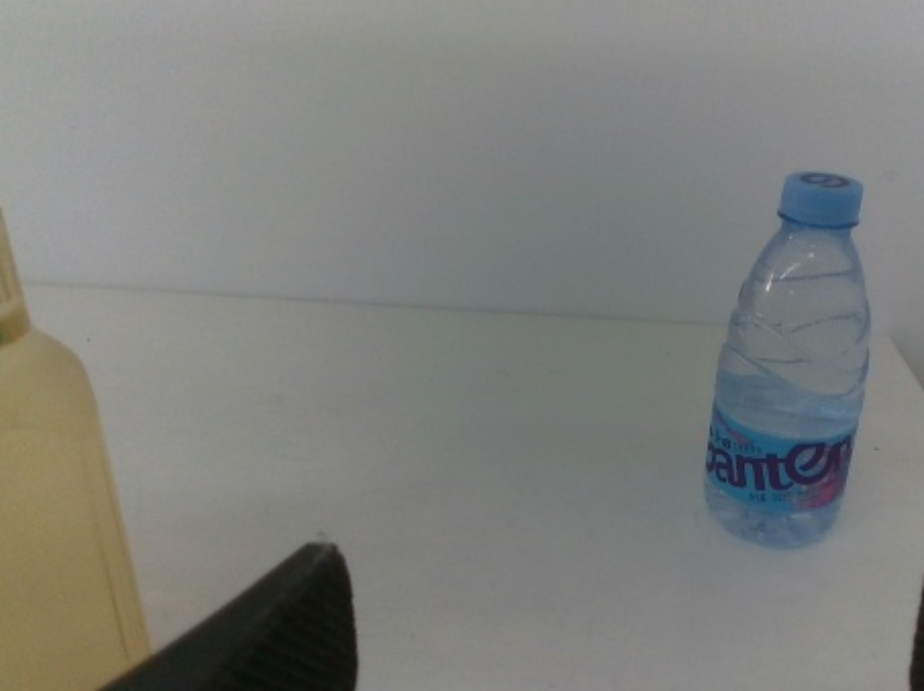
1. How far does the arm still need to advance before the fingertips are even with the yellow bottle at 17,490?
107 mm
2. In the left-right direction, how far is the yellow bottle at 17,490 from the fingers?
151 mm to the left
